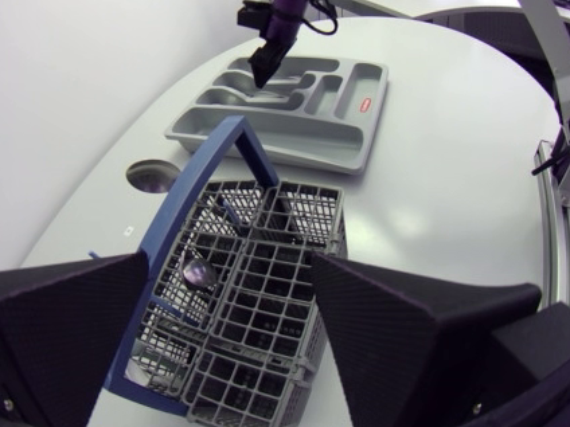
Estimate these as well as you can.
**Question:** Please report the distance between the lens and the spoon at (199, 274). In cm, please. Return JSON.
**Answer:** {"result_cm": 22.6}

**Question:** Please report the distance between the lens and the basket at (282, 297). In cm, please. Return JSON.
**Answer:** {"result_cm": 23.0}

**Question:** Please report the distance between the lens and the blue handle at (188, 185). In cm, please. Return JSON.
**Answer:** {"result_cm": 17.4}

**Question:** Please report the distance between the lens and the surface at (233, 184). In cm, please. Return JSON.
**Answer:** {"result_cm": 30.7}

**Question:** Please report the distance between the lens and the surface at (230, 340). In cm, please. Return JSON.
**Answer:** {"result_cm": 21.9}

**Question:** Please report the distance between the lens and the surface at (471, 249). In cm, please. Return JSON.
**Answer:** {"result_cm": 32.1}

